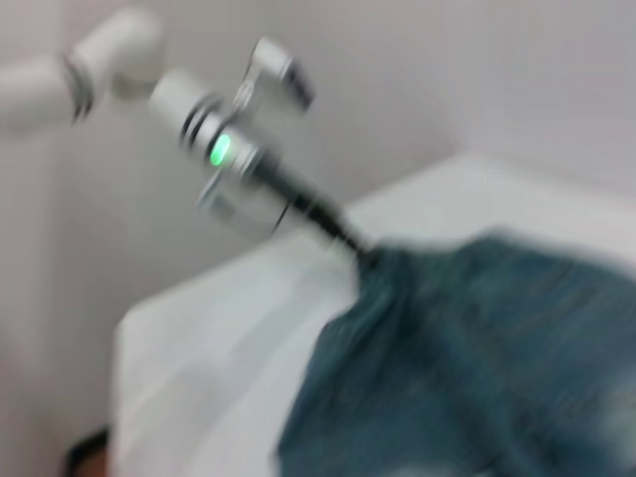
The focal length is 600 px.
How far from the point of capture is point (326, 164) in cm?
133.8

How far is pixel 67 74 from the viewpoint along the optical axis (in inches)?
18.08

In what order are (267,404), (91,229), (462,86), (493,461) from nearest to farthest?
1. (493,461)
2. (267,404)
3. (462,86)
4. (91,229)

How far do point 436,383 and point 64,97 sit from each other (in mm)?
371

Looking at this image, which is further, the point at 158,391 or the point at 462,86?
the point at 462,86

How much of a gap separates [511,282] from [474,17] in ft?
1.225

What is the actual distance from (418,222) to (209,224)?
2.184 feet

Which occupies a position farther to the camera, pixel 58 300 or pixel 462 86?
pixel 58 300

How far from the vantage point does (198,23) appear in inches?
42.87

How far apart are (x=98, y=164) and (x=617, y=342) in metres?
1.058

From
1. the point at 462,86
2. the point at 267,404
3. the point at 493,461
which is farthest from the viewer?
the point at 462,86

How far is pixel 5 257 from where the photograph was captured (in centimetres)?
125.5

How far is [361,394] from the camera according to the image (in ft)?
1.709

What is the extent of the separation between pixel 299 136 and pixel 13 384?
86.6 centimetres

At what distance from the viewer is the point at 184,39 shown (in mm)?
1092

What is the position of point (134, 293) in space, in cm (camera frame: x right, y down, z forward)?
(-43.0, 12.2, 136.8)

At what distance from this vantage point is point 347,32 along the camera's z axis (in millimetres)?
1037

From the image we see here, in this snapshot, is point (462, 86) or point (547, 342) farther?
point (462, 86)

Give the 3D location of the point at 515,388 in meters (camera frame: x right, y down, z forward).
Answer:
(0.145, 0.113, 0.462)

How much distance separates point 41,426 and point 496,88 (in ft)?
4.301

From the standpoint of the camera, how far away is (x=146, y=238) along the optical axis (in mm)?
1329

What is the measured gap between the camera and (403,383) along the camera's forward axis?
0.519 meters

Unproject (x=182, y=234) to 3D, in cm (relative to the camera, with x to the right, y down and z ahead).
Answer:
(-31.8, -1.3, 134.4)
